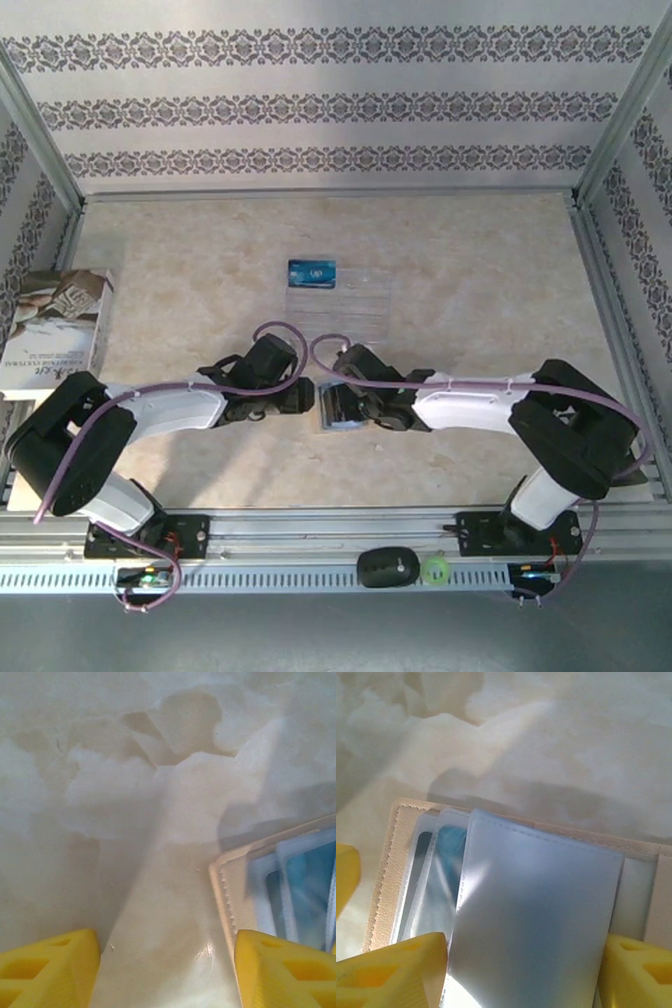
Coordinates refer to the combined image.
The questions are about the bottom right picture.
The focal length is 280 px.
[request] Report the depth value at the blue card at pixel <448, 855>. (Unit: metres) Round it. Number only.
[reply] 0.10
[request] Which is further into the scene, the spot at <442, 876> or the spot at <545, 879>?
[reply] spot at <442, 876>
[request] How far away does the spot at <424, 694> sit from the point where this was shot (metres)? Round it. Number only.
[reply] 0.12
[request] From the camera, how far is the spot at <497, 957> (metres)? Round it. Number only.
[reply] 0.08
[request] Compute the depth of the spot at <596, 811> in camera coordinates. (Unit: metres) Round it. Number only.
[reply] 0.10
